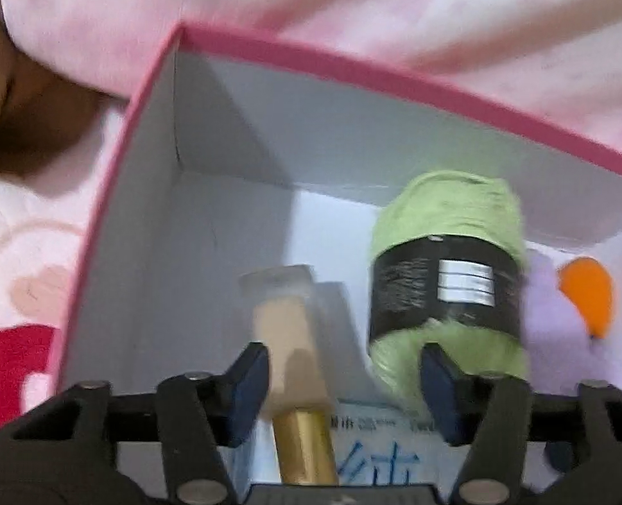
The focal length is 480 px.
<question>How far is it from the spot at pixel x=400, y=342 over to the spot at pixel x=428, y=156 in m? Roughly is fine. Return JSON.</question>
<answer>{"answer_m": 0.10}</answer>
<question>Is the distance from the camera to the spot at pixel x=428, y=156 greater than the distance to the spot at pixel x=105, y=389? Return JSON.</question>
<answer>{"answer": true}</answer>
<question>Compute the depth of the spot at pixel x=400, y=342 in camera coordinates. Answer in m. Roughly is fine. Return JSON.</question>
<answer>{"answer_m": 0.19}</answer>
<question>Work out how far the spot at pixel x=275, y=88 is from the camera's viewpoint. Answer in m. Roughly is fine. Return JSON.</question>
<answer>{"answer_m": 0.20}</answer>
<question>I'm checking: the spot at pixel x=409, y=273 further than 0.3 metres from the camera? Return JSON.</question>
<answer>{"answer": false}</answer>
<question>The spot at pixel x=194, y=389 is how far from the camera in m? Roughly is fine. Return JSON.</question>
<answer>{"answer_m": 0.10}</answer>
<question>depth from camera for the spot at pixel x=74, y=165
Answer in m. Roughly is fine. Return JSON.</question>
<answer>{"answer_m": 0.24}</answer>
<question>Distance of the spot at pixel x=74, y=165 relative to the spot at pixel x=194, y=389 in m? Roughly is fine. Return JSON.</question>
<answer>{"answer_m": 0.20}</answer>
